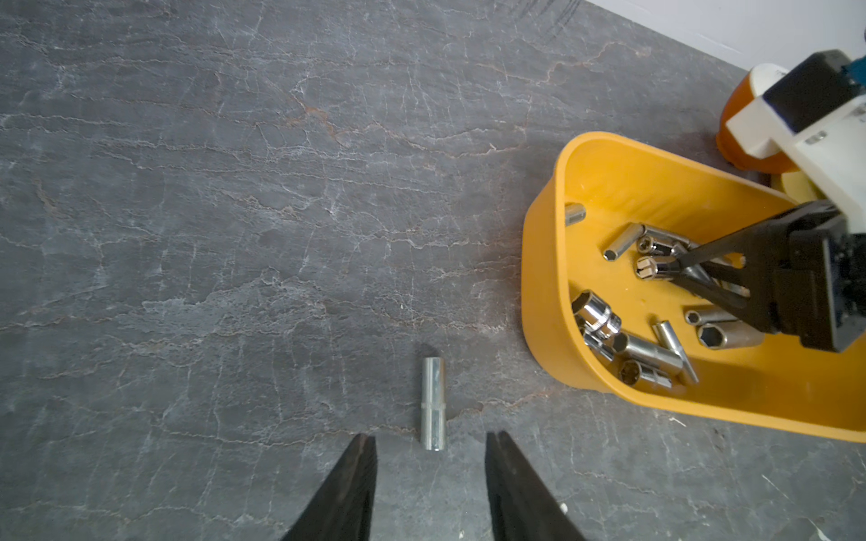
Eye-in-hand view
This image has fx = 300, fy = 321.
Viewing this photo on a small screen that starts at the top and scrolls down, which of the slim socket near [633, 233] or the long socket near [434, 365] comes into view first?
The slim socket
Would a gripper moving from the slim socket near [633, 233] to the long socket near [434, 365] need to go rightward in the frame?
No
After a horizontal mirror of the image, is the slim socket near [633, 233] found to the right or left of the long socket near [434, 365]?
Left
